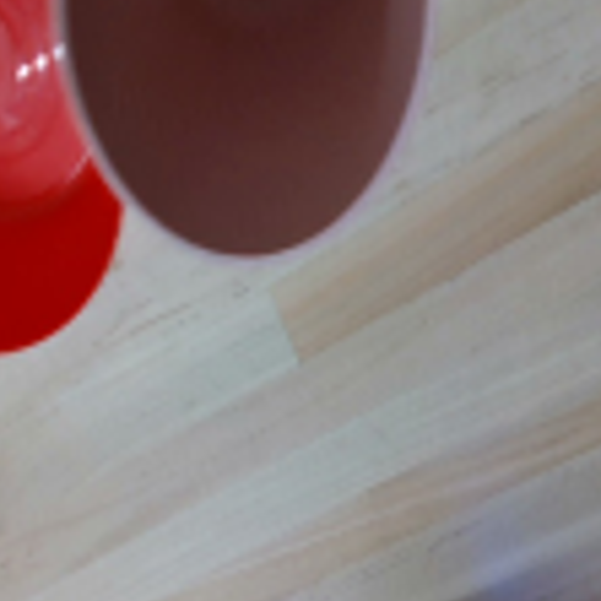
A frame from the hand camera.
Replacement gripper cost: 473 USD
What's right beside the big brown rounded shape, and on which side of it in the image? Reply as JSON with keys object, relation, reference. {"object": "shiny red item", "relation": "left of", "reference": "brown rounded shape"}
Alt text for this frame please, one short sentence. A dark brown rounded shape with a pale rim and a shiny red item sit at the top left over a light wood-look surface.
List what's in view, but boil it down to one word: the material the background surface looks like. Wood
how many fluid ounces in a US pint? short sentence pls A US pint is 16 US fluid ounces.
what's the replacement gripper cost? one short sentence The replacement gripper costs 473 USD.
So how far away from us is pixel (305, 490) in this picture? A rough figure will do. 33 cm.
